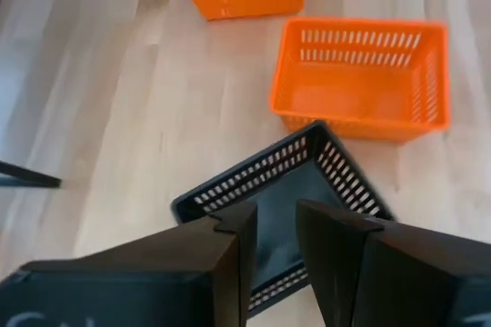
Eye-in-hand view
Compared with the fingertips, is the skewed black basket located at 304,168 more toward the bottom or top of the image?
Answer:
top
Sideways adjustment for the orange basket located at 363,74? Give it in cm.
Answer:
right by 12.4 centimetres
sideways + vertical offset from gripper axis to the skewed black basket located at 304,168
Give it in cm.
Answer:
right by 4.8 centimetres, then down by 5.1 centimetres
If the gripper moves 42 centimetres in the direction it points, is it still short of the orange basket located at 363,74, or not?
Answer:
no
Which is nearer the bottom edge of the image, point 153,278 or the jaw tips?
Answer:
point 153,278
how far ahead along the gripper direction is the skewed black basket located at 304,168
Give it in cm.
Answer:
approx. 19.0 centimetres
